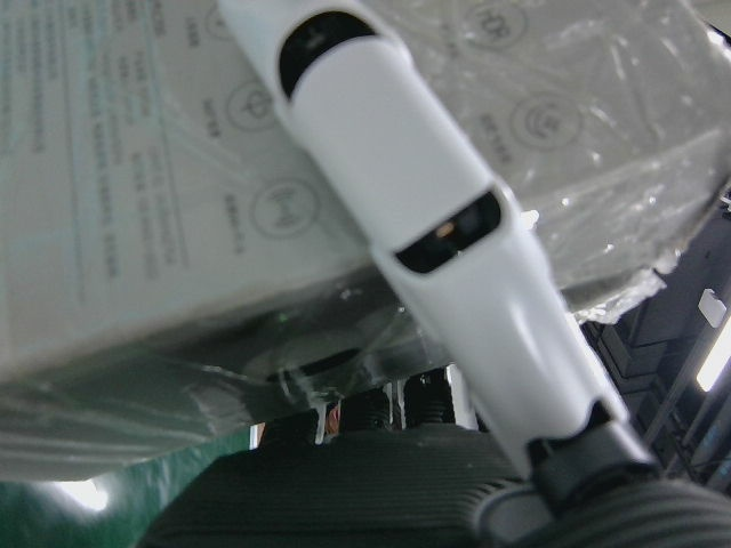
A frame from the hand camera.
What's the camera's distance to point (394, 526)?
7.2 cm
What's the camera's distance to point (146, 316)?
8.4 cm
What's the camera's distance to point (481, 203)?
6.8 cm
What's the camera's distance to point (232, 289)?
8.3 cm
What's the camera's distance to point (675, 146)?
8.7 cm
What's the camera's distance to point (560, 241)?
9.7 cm
